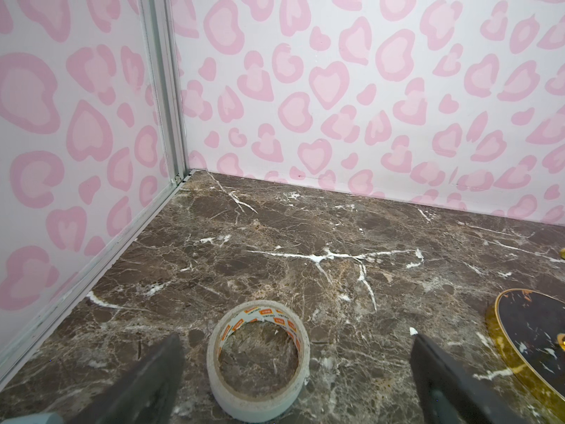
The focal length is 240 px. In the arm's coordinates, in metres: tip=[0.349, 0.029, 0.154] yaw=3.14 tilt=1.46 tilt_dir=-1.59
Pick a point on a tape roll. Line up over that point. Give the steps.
Tape roll: pixel (258, 400)
Where the gripper would land: below the image
Error right in the image ≈ -0.011 m
Error up in the image ≈ 0.029 m
Image right, in the arm's axes = (cos(yaw), sin(yaw)) = (cos(3.14), sin(3.14)) = (-1.000, 0.002)
Image up, in the arm's axes = (-sin(yaw), cos(yaw)) = (-0.002, -1.000)
Move = error right × image right + error up × image up = -0.011 × (-1.000, 0.002) + 0.029 × (-0.002, -1.000) = (0.011, -0.029) m
New position = tip + move = (0.349, 0.029) + (0.011, -0.029) = (0.360, 0.000) m
Distance to move = √(0.011² + (-0.029)²) = 0.031 m
Lined up before the move (within 0.02 m)? 0.031 ≥ 0.02, so no
